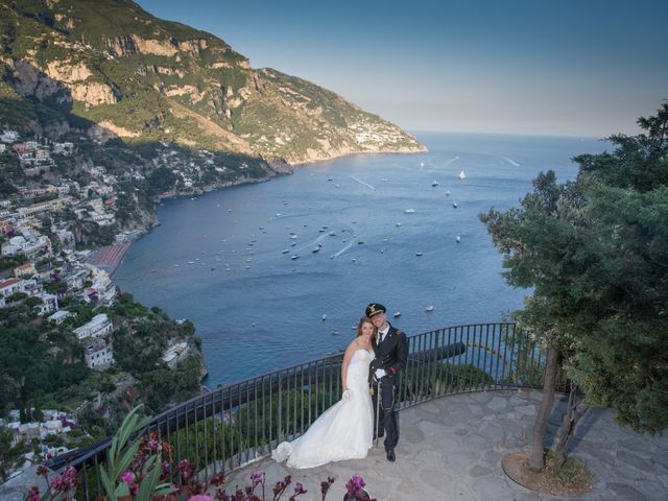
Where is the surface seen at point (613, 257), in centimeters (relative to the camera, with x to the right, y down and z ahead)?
(192, 5, 333)

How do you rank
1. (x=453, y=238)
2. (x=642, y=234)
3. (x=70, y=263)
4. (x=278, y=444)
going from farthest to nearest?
1. (x=453, y=238)
2. (x=70, y=263)
3. (x=278, y=444)
4. (x=642, y=234)

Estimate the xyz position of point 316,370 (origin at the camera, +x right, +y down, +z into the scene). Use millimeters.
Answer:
(-196, 1358, 5492)

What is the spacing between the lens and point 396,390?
6.09 metres

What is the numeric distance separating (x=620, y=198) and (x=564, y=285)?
2.61 feet

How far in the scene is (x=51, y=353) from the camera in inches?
1318

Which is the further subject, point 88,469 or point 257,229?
point 257,229

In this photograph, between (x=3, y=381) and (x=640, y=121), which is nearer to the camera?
(x=640, y=121)

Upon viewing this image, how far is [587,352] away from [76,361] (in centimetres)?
3655

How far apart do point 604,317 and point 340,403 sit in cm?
267

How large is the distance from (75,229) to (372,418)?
68726mm

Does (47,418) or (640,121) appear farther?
(47,418)

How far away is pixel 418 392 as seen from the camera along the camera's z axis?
6.41 m

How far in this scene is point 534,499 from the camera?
456 centimetres

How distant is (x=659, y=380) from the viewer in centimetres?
348

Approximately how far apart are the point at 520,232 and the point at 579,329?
35.1 inches

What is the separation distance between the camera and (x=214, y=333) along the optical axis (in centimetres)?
4269

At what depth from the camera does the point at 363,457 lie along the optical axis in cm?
496

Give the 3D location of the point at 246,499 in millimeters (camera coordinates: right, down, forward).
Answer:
(-377, 1077, 2092)

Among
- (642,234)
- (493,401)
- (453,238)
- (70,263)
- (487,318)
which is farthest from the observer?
(453,238)

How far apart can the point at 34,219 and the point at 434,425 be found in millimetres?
67440

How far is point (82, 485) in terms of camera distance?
3891mm

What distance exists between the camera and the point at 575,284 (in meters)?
3.35
